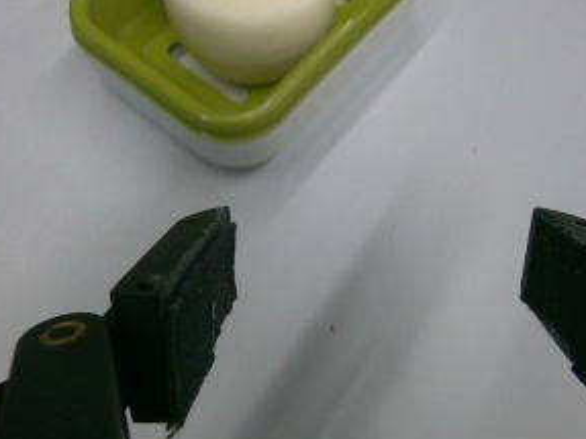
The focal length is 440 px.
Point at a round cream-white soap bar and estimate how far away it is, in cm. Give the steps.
Pixel: (250, 9)
Opposite edges: (172, 23), (329, 23)
Apparent span = 329 - 172 = 157 px
True span ≈ 5.6 cm
Distance = focal length * true span / apparent span = 440 * 5.6 / 157 = 15.7 cm
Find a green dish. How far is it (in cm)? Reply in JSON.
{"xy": [119, 23], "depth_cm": 17.6}
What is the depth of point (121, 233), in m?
0.168
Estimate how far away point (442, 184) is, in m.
0.190
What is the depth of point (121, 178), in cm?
17.6
